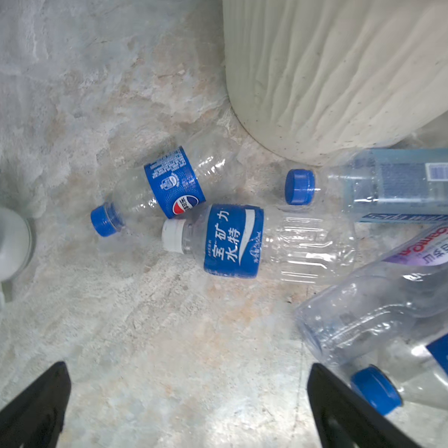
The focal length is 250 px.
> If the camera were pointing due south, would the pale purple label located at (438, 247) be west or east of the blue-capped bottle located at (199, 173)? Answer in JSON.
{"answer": "west"}
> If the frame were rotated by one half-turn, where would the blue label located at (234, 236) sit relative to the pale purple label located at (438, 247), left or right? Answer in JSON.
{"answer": "right"}
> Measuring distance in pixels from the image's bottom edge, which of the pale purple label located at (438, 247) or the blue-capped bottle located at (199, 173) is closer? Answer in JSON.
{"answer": "the pale purple label"}
